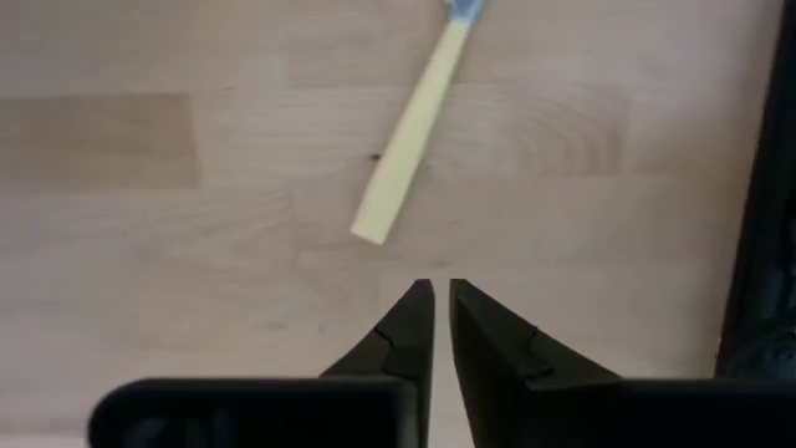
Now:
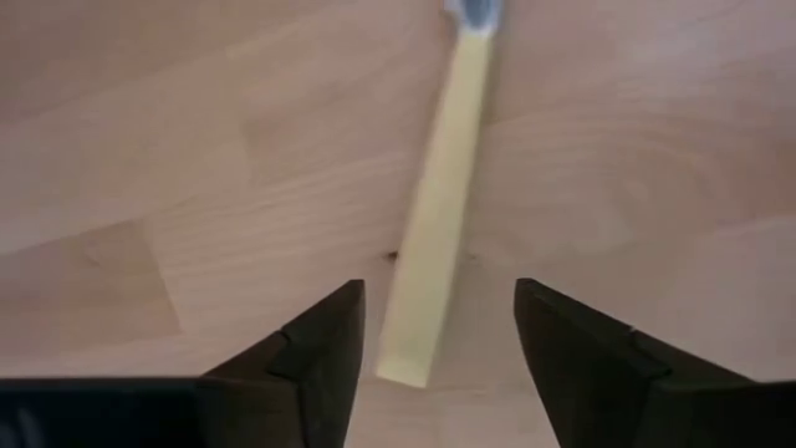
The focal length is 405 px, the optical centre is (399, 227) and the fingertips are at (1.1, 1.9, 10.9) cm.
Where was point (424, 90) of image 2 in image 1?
[419, 50]
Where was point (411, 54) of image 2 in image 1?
[416, 23]
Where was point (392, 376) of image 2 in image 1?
[361, 234]
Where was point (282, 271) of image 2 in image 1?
[292, 154]
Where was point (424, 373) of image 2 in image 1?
[383, 234]
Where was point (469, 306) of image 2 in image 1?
[418, 201]
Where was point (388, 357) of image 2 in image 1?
[360, 222]
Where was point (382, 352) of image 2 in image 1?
[357, 218]
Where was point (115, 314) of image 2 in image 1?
[145, 164]
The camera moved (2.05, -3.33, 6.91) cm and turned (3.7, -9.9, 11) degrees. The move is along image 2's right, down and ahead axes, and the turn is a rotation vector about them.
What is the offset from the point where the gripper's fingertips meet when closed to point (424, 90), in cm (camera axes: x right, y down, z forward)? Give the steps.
Match in image 1: (419, 50)
Lens distortion: small
Corrected for the turn = (419, 50) rotated by (-3.7, 9.9, -11) degrees = (457, 70)
Disparity in x = 457 - 424 = 33 px
Pixels from centre = 457 - 399 = 58 px
Depth = (focal length * move right - pixels from centre * move ahead) / disparity = (405 * 2.05 - 58 * 6.91) / 33 = (830.25 - 400.78) / 33 = 429.47 / 33 = 13.0 cm
Right of the camera = (x - centre x) * depth / focal length = (424 - 399) * 13.0 / 405 = 0.8 cm
Down from the camera = (y - centre y) * depth / focal length = (90 - 227) * 13.0 / 405 = -4.4 cm
Offset = (right, down, depth) - fingertips = (0.8, -4.4, 13.0) - (1.1, 1.9, 10.9) = (-0.3, -6.3, 2.1) cm
Between the fingers? no
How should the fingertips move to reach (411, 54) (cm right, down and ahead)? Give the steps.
Match in image 1: (416, 23)
Lens distortion: small
Corrected for the turn = (416, 23) rotated by (-3.7, 9.9, -11) degrees = (449, 46)
Disparity in x = 449 - 411 = 38 px
Pixels from centre = 449 - 399 = 50 px
Depth = (focal length * move right - pixels from centre * move ahead) / disparity = (405 * 2.05 - 50 * 6.91) / 38 = (830.25 - 345.5) / 38 = 484.75 / 38 = 12.8 cm
Right of the camera = (x - centre x) * depth / focal length = (411 - 399) * 12.8 / 405 = 0.4 cm
Down from the camera = (y - centre y) * depth / focal length = (54 - 227) * 12.8 / 405 = -5.5 cm
Offset = (right, down, depth) - fingertips = (0.4, -5.5, 12.8) - (1.1, 1.9, 10.9) = (-0.7, -7.4, 1.9) cm
Between the fingers? no
